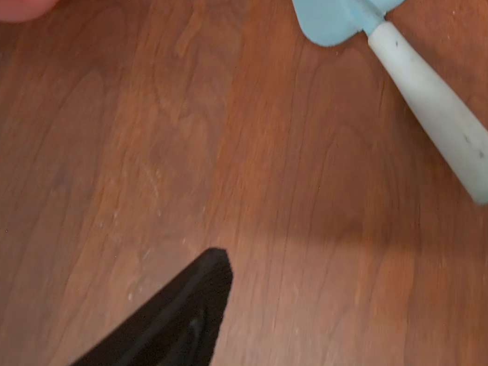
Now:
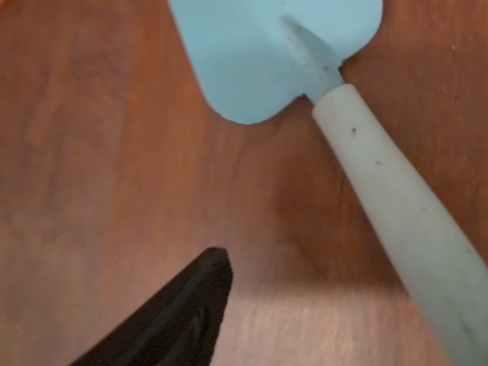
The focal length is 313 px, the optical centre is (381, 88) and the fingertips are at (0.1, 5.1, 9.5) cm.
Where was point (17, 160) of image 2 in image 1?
[166, 63]
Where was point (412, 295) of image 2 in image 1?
[433, 130]
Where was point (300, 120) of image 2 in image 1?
[356, 50]
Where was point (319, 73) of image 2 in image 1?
[373, 16]
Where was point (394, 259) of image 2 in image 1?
[419, 111]
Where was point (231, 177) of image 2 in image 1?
[310, 82]
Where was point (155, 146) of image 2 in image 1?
[260, 60]
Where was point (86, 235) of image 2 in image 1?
[210, 114]
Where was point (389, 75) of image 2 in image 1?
[413, 26]
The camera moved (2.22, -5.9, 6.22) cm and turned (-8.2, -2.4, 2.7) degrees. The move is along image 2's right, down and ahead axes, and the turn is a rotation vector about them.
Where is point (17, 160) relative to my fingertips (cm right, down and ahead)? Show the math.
In image 1: (166, 63)
Lens distortion: small
With the camera's turn undone = (166, 63) rotated by (8.2, 2.4, -2.7) degrees = (179, 28)
Parallax in x = 179 − 17 = 162 px
Pixels from centre = 179 − 381 = -202 px
Depth = (focal length × move right − pixels from centre × move ahead) ÷ parallax = (313 × 2.22 − (-202) × 6.22) ÷ 162 = (694.86 − (-1256.44)) ÷ 162 = 1951.3 ÷ 162 = 12.0 cm
Right of the camera ≈ -14.0 cm
Down from the camera ≈ 2.6 cm
Offset = (right, down, depth) − fingertips = (-14.0, 2.6, 12.0) − (0.1, 5.1, 9.5) = (-14.1, -2.5, 2.5) cm
Between the fingers? no
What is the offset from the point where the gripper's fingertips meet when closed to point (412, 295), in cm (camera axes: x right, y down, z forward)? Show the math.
In image 1: (433, 130)
Lens distortion: small
With the camera's turn undone = (433, 130) rotated by (8.2, 2.4, -2.7) degrees = (447, 82)
Parallax in y = 82 − 295 = -213 px
Pixels from centre = 82 − 88 = -6 px
Depth = (focal length × move down − pixels from centre × move ahead) ÷ parallax = (313 × (-5.9) − (-6) × 6.22) ÷ (-213) = (-1846.7 − (-37.32)) ÷ (-213) = -1809.38 ÷ (-213) = 8.5 cm
Right of the camera ≈ 0.9 cm
Down from the camera ≈ 5.3 cm
Offset = (right, down, depth) − fingertips = (0.9, 5.3, 8.5) − (0.1, 5.1, 9.5) = (0.8, 0.2, -1.0) cm
Between the fingers? yes
